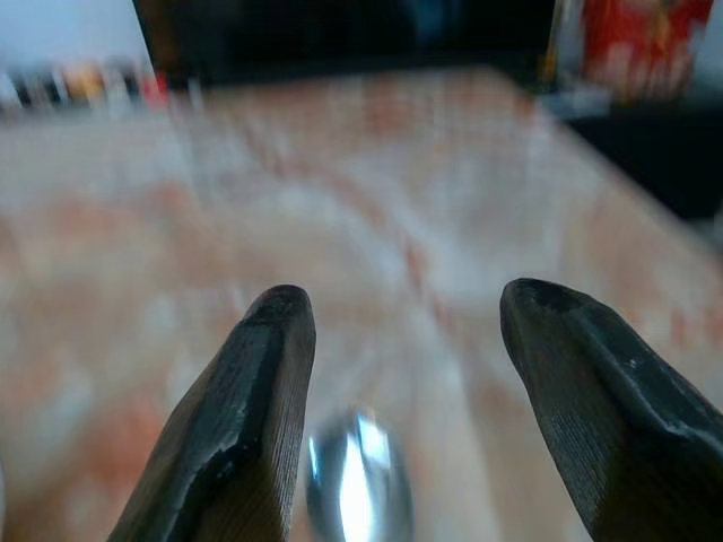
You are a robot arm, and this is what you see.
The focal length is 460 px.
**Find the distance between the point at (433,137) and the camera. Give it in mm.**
475

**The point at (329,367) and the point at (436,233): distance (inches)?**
5.5

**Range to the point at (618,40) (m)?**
1.014

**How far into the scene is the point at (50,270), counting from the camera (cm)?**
32.2

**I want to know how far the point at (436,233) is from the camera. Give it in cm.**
32.2

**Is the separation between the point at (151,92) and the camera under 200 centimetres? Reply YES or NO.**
YES

